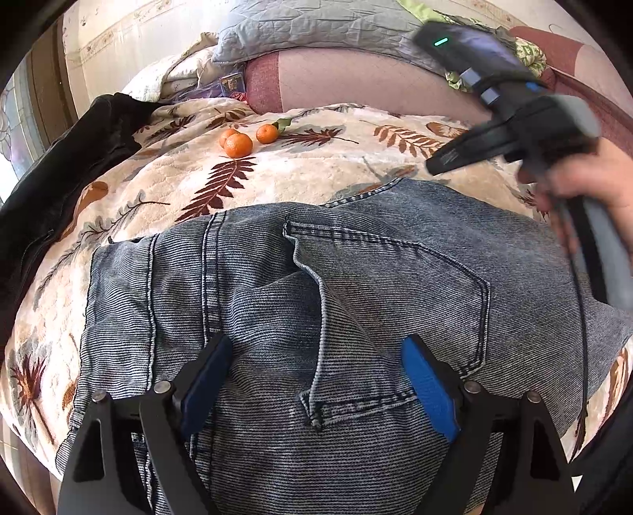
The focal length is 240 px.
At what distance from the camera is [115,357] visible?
94 mm

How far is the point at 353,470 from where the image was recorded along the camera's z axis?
6.8 centimetres

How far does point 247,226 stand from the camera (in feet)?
0.455

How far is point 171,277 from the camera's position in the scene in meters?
0.116

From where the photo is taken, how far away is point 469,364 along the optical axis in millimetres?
101

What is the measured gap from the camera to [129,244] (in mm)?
135

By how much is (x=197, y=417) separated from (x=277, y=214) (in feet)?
0.390

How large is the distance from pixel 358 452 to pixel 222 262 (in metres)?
0.110

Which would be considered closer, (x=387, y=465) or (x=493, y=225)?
(x=387, y=465)

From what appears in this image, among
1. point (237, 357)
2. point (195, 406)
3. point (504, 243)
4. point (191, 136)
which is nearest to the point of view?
point (195, 406)

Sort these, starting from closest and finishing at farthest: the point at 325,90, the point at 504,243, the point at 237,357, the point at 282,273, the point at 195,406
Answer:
1. the point at 195,406
2. the point at 237,357
3. the point at 282,273
4. the point at 504,243
5. the point at 325,90

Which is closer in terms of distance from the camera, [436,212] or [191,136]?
[436,212]

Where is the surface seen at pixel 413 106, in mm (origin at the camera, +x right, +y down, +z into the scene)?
(258, -438, 494)

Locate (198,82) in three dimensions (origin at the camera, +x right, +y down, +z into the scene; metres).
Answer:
(-0.308, -0.498, 0.434)

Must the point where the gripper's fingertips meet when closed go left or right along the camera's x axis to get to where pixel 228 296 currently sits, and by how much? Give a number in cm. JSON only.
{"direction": "left", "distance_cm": 4.3}

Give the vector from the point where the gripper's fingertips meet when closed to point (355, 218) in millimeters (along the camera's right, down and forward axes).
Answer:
(27, -70, 27)

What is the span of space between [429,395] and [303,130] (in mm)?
410

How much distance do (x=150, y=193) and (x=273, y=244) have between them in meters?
0.209

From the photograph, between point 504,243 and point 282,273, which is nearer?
point 282,273

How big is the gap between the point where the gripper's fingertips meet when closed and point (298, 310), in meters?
0.030

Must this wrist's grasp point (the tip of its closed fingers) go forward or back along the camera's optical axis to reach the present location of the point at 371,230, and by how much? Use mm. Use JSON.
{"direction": "forward", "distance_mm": 24}

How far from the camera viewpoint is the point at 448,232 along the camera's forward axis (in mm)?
164

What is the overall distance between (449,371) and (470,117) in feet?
2.474

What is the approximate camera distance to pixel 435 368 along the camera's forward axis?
7.8cm

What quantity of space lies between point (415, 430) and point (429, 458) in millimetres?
15

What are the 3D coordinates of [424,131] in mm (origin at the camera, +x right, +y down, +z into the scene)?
(207, -266, 370)

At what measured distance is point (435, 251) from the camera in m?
0.149
